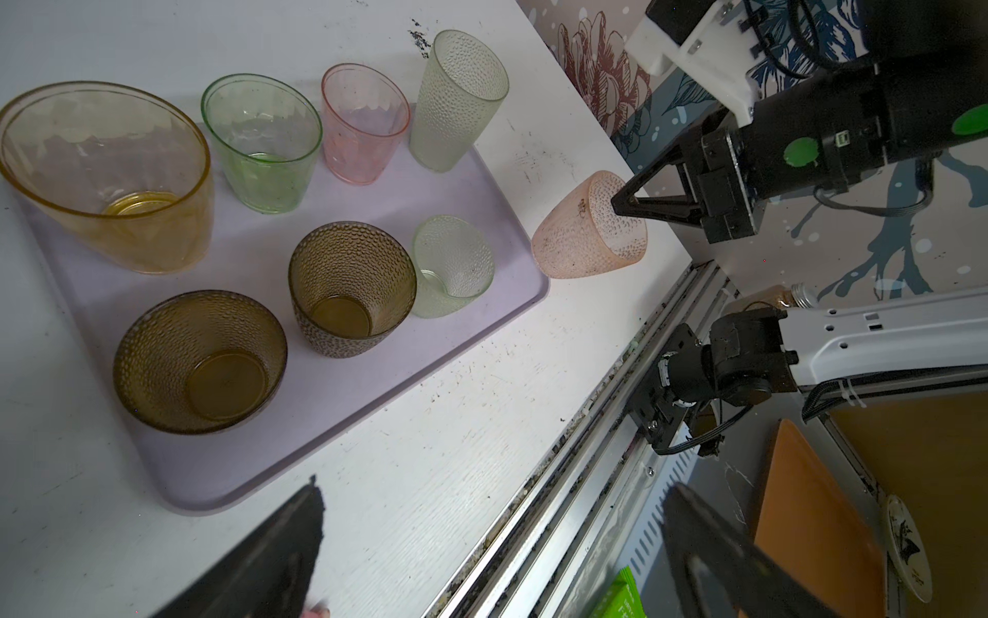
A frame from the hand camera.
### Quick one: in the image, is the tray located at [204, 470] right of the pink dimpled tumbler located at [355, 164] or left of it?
left

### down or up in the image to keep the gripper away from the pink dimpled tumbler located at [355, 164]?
down

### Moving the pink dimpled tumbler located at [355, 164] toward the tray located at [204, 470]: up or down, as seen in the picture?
down

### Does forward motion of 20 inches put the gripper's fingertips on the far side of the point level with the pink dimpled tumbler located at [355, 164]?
yes

